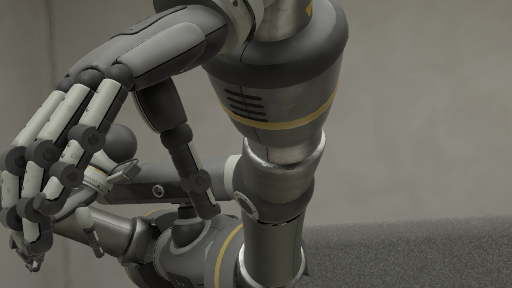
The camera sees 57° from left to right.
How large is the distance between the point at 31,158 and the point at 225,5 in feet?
0.406

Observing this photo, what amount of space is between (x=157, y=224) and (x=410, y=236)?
1.492 metres

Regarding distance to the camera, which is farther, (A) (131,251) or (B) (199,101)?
(B) (199,101)

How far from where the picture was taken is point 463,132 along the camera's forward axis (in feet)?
11.617

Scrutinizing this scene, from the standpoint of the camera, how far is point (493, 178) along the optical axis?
3.514 m

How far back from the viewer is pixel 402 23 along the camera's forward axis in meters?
3.597

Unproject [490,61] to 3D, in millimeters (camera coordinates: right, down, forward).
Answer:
(1743, -613, 3527)

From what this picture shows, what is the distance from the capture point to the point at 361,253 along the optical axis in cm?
221.7

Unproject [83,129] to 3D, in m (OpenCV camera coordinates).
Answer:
(-0.072, -0.006, 0.197)

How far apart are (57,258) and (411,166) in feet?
9.296

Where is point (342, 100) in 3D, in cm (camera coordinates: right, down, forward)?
(66.3, -33.3, 363.8)

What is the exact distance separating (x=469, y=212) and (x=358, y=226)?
5.508ft

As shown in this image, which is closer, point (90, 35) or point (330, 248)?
point (330, 248)

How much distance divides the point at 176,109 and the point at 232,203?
348.6cm

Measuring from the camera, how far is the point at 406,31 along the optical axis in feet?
11.790

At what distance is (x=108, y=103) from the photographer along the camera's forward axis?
0.665 ft

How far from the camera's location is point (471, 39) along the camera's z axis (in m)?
3.543

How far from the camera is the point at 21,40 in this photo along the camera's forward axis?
348.4 cm

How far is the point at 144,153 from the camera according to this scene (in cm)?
379.8

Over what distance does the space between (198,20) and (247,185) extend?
283mm

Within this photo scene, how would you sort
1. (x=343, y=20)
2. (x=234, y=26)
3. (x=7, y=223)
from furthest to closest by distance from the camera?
(x=343, y=20) → (x=234, y=26) → (x=7, y=223)

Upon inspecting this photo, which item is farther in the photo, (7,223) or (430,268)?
(430,268)

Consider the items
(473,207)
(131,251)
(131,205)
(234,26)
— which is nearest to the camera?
(234,26)
